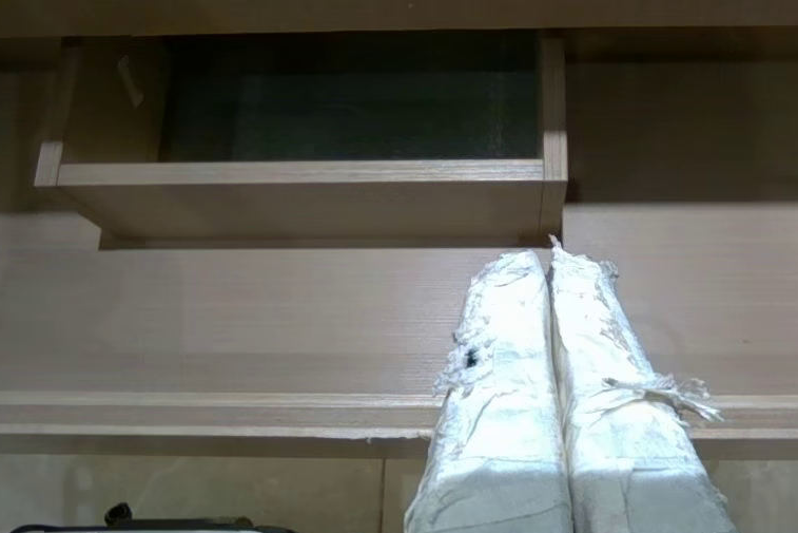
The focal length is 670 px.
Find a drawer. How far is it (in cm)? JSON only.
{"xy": [339, 139], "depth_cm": 69.6}
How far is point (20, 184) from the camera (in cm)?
65.5
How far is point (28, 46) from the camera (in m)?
0.648
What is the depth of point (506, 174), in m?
0.515
